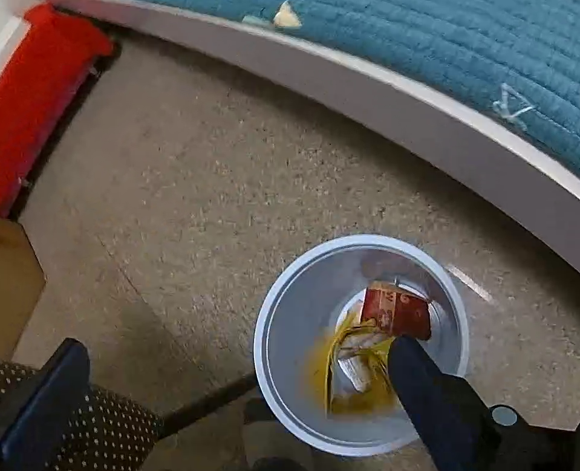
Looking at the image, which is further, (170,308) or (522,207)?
(170,308)

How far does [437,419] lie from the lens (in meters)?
0.082

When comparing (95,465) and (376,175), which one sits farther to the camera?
(376,175)

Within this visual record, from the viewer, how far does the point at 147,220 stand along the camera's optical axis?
2.958 feet

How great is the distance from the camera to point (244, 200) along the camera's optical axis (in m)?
0.803

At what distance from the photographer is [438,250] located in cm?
62.6

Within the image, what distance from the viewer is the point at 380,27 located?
0.887 ft

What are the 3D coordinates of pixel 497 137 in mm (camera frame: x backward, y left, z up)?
(-243, -158, 72)

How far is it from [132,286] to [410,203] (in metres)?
0.677

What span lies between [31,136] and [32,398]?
1.352m

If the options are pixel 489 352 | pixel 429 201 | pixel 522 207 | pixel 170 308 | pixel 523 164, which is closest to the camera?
pixel 523 164

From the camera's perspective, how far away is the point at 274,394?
0.414m

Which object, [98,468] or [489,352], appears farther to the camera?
[489,352]

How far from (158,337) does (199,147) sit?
0.473 m

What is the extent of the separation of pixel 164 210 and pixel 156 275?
163 mm

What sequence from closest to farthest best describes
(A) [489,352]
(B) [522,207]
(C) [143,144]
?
(B) [522,207] < (A) [489,352] < (C) [143,144]

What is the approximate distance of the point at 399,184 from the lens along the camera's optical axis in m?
0.678

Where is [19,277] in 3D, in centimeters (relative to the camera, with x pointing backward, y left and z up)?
(-92.9, 83.3, -13.3)

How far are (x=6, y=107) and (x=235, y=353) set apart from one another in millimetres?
1071

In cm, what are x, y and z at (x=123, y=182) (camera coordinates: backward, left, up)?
(-97.1, 46.6, 15.1)

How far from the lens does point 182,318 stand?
2.604 ft

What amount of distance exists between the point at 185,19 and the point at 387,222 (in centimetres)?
48.1

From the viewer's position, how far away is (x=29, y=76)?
3.026 feet
